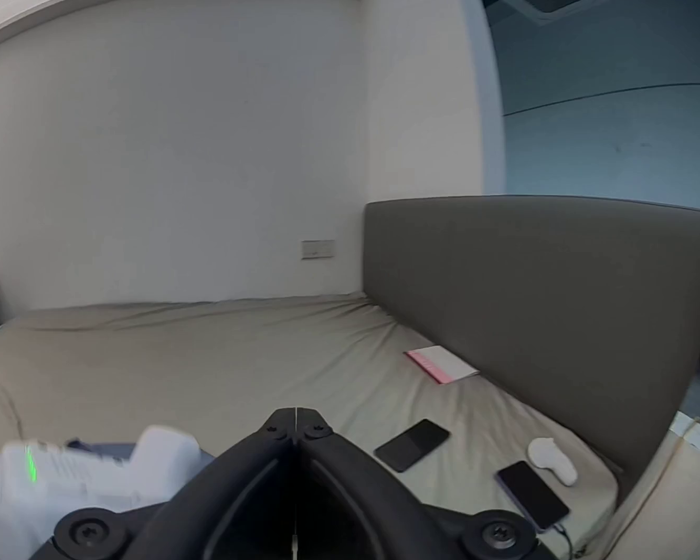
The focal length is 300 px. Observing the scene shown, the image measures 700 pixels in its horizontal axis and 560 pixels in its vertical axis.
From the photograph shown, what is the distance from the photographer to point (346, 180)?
1.53 meters

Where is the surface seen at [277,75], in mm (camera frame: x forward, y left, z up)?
(1291, 334, 1071)

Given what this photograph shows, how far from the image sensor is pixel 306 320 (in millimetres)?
1218

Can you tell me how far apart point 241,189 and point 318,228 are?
443 millimetres

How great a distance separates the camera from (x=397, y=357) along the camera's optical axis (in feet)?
3.02

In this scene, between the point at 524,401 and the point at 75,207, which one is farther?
the point at 75,207

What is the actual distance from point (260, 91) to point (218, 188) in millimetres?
556

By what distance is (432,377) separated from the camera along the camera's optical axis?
0.81m

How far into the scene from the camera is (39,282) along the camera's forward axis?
100.9 centimetres

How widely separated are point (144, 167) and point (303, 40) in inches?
43.29

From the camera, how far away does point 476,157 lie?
0.85 metres

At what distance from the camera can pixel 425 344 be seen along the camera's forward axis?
3.342ft

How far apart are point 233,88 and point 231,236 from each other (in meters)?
0.78

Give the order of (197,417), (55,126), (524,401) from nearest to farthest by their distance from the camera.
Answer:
(197,417) → (524,401) → (55,126)

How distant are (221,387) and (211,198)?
0.98 m

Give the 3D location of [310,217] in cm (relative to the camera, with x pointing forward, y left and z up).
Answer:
(150.4, 19.9, 32.2)

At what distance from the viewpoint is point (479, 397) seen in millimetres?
701

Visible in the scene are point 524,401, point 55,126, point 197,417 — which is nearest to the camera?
point 197,417

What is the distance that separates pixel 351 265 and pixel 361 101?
923 mm

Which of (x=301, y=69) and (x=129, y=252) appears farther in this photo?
(x=301, y=69)

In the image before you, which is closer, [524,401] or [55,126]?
[524,401]

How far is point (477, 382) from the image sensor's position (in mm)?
768

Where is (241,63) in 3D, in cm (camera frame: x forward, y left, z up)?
(121.1, 50.8, 113.3)
